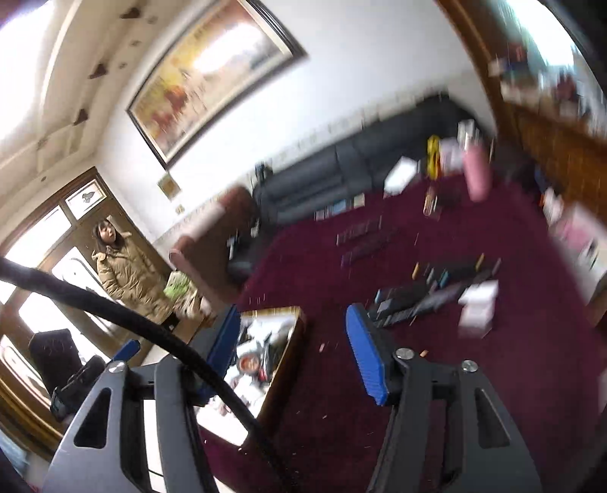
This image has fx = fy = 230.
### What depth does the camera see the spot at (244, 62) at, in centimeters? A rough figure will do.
Roughly 139 cm.

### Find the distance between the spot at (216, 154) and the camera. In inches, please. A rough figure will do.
Approximately 78 in.

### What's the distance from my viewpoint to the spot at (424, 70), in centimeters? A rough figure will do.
The spot at (424, 70) sits about 108 cm away.

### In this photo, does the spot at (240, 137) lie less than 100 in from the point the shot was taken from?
Yes.

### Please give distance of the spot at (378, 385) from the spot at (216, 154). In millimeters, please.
It's about 2273 mm.

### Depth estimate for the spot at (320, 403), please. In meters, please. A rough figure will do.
I'd estimate 0.33 m.

